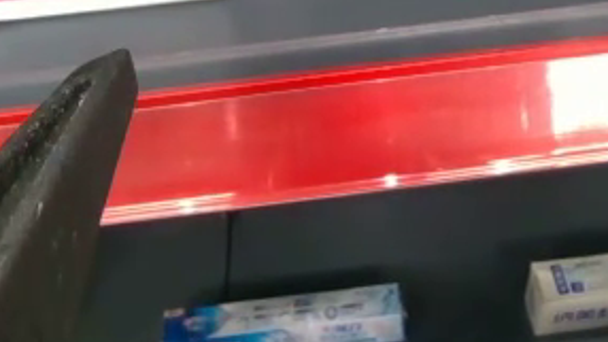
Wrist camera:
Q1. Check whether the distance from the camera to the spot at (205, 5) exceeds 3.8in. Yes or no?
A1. Yes.

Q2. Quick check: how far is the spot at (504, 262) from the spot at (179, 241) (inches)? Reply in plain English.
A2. ~12.1in

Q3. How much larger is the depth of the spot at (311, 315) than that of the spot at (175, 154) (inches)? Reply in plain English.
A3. My estimate is 14.0in.

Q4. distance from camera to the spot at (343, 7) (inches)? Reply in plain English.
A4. I'd estimate 9.0in.

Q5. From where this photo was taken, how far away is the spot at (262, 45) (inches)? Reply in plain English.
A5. About 8.6in.

